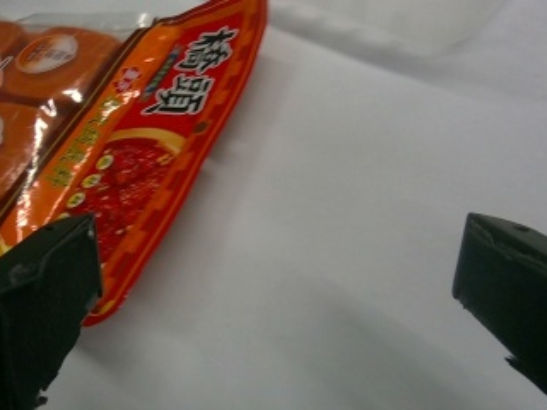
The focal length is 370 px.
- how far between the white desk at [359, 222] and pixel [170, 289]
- about 8.2 cm
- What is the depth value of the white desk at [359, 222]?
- about 15.6 cm
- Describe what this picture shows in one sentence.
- A red and orange food packet with large Chinese characters lies on a white surface at the upper left, with the two dark jaws of a gripper at the left and right edges.
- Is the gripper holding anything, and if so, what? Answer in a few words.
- No, nothing is held.
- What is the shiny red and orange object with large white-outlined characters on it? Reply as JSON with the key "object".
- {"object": "food packet"}
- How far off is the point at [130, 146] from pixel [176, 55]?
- about 6.9 cm
